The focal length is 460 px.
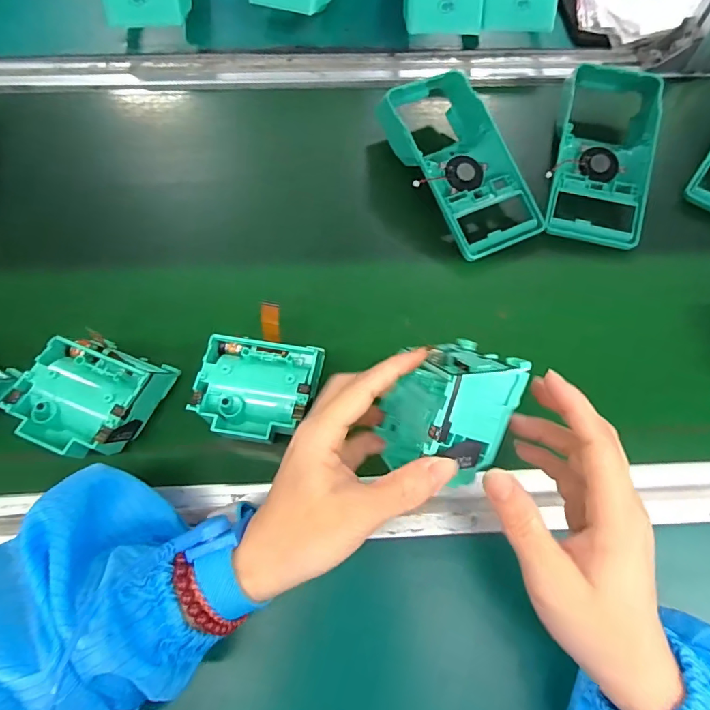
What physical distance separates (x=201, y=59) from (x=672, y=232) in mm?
513

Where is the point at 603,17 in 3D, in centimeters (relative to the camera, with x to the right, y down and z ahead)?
(27.8, -37.6, 48.3)

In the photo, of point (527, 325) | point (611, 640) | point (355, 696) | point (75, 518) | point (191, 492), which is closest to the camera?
point (611, 640)

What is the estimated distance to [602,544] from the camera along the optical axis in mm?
198

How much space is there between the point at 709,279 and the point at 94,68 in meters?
0.642

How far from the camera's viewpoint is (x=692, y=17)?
1.492 feet

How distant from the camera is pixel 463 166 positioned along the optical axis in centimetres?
40.1

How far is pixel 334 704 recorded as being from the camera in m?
0.439

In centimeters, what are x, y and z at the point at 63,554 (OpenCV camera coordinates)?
(-13.2, 8.9, 22.2)

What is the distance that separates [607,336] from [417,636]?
330 mm

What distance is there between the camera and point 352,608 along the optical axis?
46.5 cm

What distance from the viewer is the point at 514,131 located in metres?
0.477

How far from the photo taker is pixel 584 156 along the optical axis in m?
0.406

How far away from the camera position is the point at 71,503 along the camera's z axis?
23.9 cm

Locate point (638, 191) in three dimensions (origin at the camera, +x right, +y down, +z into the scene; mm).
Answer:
(251, -146, 393)

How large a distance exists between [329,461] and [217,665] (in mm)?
298

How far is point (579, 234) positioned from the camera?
389 mm

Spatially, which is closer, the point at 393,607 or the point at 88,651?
the point at 88,651

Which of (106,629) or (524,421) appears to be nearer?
(106,629)

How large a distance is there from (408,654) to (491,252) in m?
0.380

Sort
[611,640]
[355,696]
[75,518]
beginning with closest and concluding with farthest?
1. [611,640]
2. [75,518]
3. [355,696]

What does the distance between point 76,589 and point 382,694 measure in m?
0.339

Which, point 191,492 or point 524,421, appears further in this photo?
point 191,492
